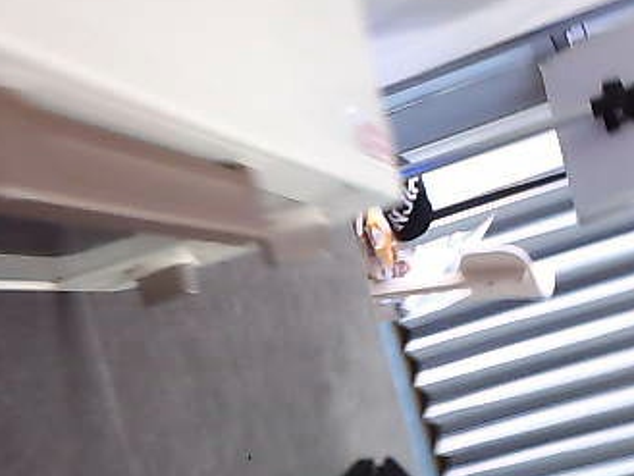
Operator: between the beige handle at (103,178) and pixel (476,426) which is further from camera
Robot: pixel (476,426)
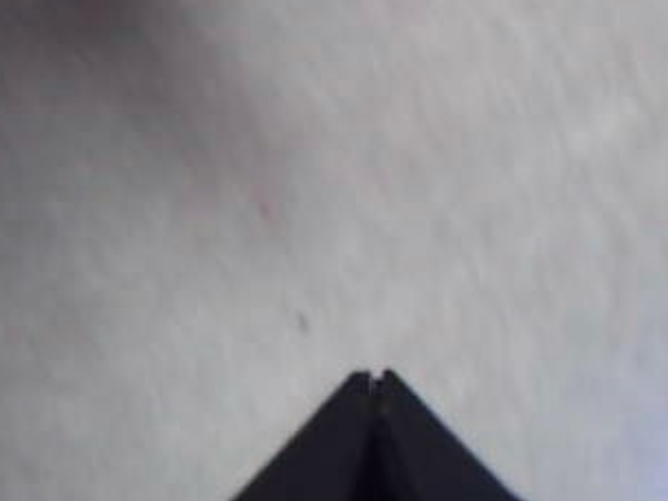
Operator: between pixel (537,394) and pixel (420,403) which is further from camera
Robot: pixel (537,394)
